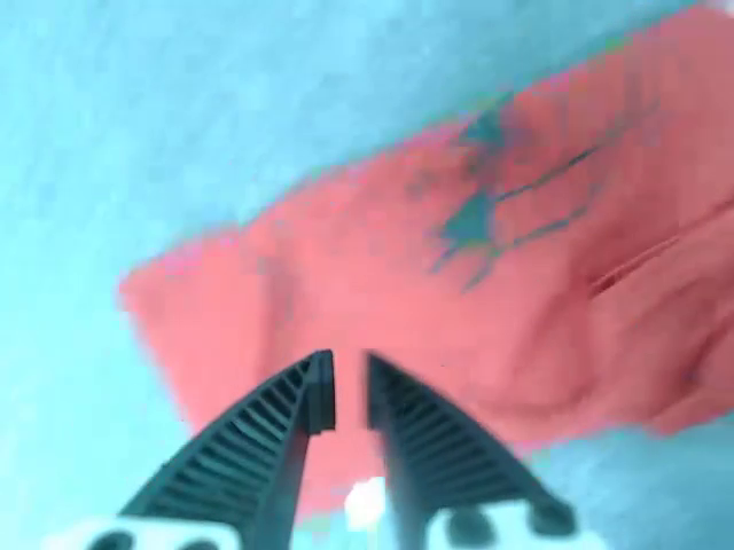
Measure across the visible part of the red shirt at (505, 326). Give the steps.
Physical span ≈ 14.7 cm
Endpoints: (417, 135), (556, 438)
Apparent span = sqrt((556 - 417)^2 + (438 - 135)^2) = 333 px
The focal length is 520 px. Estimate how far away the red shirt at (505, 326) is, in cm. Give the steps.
Depth = focal length * physical span / apparent span = 520 * 14.7 / 333 = 23.0 cm
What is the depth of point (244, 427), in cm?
10.2
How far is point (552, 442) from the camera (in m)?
0.225
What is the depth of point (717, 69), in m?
0.204
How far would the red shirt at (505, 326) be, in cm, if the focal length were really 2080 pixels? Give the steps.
Depth = focal length * physical span / apparent span = 2080 * 14.7 / 333 = 91.8 cm
